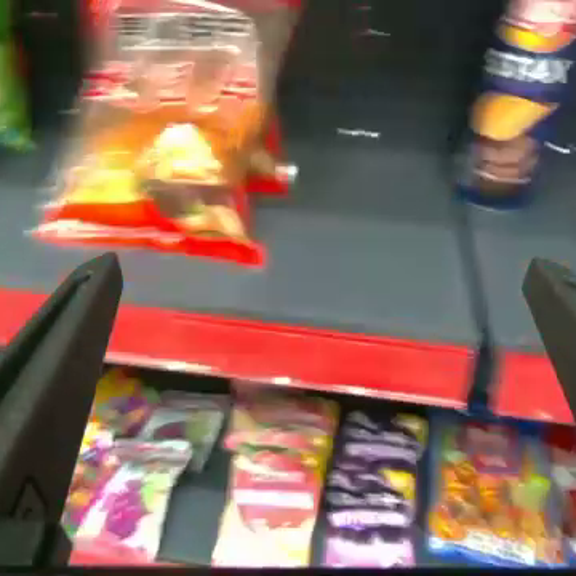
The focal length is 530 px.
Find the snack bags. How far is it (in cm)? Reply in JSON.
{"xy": [160, 176], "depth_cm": 39.1}
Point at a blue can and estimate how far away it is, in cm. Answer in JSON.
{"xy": [520, 96], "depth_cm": 40.9}
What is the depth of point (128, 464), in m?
0.704
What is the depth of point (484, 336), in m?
0.342
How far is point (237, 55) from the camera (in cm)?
40.2
